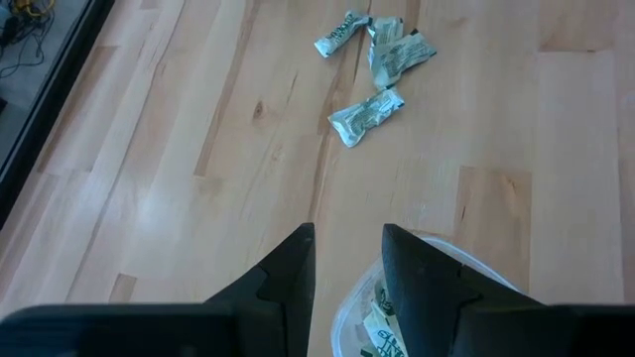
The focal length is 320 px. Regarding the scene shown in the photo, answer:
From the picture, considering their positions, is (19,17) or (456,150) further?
(19,17)

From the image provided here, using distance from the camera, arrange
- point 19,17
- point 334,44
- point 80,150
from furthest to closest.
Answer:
point 19,17 > point 80,150 > point 334,44

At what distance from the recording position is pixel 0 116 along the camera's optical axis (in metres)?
1.899

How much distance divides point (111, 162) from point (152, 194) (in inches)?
2.87

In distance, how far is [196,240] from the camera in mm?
262

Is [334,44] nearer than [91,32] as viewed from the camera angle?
Yes

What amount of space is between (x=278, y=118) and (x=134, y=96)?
0.603ft

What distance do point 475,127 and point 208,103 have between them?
235mm

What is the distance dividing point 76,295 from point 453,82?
1.190 ft

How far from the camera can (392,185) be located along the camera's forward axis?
0.227 meters

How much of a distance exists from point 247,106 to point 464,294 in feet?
0.870

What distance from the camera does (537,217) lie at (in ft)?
0.634

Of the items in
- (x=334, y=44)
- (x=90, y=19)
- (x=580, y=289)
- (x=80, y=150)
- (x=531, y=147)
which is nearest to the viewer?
(x=580, y=289)

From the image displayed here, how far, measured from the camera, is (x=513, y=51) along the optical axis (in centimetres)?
23.3

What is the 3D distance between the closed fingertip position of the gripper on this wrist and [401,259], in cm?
2.6

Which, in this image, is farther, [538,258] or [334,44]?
[334,44]

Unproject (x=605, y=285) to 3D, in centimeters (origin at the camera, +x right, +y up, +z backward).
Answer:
(15.5, -5.6, -17.2)

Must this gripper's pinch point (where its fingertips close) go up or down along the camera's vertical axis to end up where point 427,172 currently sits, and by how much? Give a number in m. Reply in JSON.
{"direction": "up", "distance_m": 0.026}

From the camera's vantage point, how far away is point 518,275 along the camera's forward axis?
0.611 ft

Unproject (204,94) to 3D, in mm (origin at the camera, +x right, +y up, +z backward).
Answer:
(-113, 85, -314)

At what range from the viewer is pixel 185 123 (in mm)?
310

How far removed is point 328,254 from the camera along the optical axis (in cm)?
22.5

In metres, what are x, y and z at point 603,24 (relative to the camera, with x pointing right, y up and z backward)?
(0.195, 0.108, -0.219)

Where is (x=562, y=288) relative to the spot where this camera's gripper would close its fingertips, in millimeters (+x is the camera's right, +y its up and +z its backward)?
(125, -41, -68)

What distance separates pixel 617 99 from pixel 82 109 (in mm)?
493

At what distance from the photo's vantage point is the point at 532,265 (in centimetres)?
18.6

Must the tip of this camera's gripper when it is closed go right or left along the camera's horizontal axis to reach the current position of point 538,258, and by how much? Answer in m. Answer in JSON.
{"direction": "right", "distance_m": 0.117}
